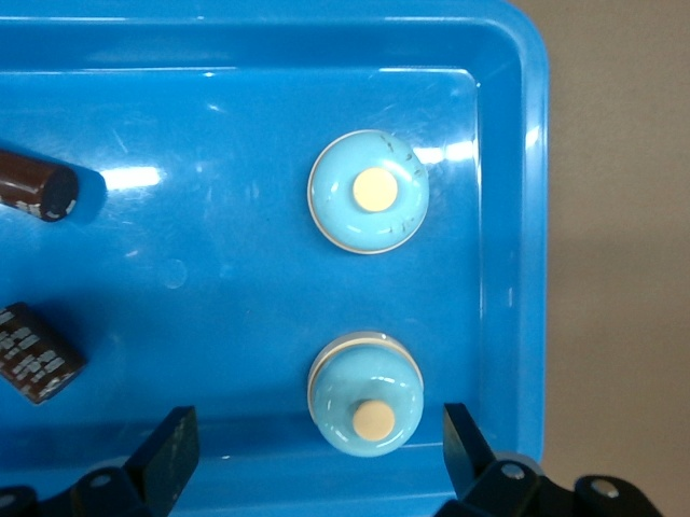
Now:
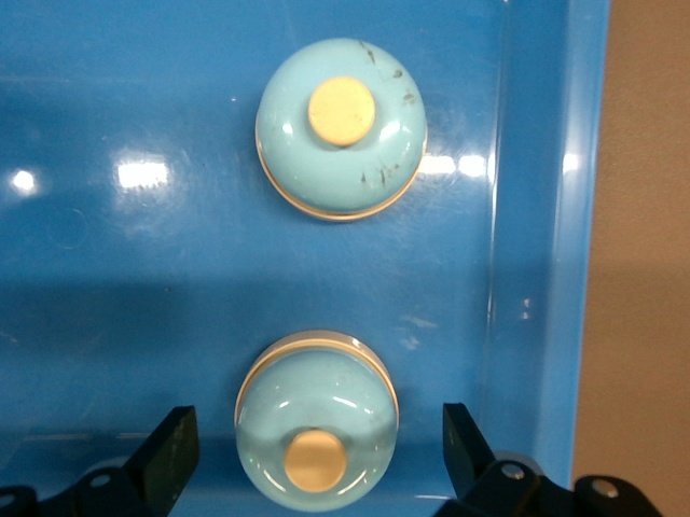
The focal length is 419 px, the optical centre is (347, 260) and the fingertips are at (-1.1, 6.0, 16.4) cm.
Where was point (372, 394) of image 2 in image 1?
[404, 373]
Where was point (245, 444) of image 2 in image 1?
[320, 414]
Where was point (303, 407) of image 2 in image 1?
[360, 386]
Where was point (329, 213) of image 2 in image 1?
[365, 250]
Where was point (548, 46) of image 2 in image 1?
[509, 120]
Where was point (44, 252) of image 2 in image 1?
[156, 291]
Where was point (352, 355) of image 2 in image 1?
[387, 348]
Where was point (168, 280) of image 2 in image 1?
[248, 304]
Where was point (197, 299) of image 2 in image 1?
[271, 317]
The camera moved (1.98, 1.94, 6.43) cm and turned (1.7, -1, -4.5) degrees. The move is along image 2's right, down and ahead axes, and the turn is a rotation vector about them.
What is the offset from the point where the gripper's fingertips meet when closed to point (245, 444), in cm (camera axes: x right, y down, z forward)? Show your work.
Same point in image 1: (320, 414)
Lens distortion: small
Without the rotation = (320, 414) rotated by (-1.7, 1, 4.5) degrees = (314, 426)
Parallax in x = 314 - 245 = 69 px
Pixels from centre = 314 - 347 = -33 px
Depth = (focal length × move right - pixels from centre × move ahead) / parallax = (419 × 1.98 - (-33) × 6.43) / 69 = (829.62 - (-212.19)) / 69 = 1041.81 / 69 = 15.1 cm
Right of the camera = (x - centre x) × depth / focal length = (245 - 347) × 15.1 / 419 = -3.7 cm
Down from the camera = (y - centre y) × depth / focal length = (444 - 260) × 15.1 / 419 = 6.6 cm
Offset = (right, down, depth) - fingertips = (-3.7, 6.6, 15.1) - (-1.1, 6.0, 16.4) = (-2.6, 0.6, -1.3) cm
Between the fingers? maybe
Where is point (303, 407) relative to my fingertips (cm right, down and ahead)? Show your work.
Same point in image 1: (360, 386)
Lens distortion: small
Without the rotation = (360, 386) rotated by (-1.7, 1, 4.5) degrees = (357, 401)
Parallax in x = 357 - 303 = 54 px
Pixels from centre = 357 - 347 = 10 px
Depth = (focal length × move right - pixels from centre × move ahead) / parallax = (419 × 1.98 - 10 × 6.43) / 54 = (829.62 - 64.3) / 54 = 765.32 / 54 = 14.2 cm
Right of the camera = (x - centre x) × depth / focal length = (303 - 347) × 14.2 / 419 = -1.5 cm
Down from the camera = (y - centre y) × depth / focal length = (407 - 260) × 14.2 / 419 = 5.0 cm
Offset = (right, down, depth) - fingertips = (-1.5, 5.0, 14.2) - (-1.1, 6.0, 16.4) = (-0.4, -1.0, -2.2) cm
Between the fingers? maybe
